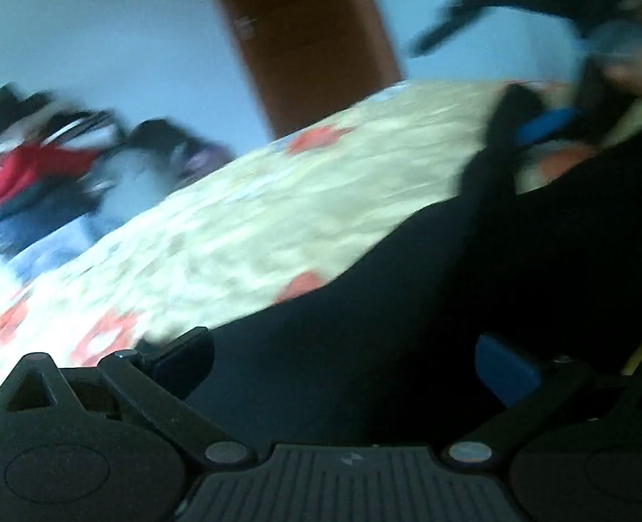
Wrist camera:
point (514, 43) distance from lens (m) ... 0.82
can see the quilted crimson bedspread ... No
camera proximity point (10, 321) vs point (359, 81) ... point (10, 321)
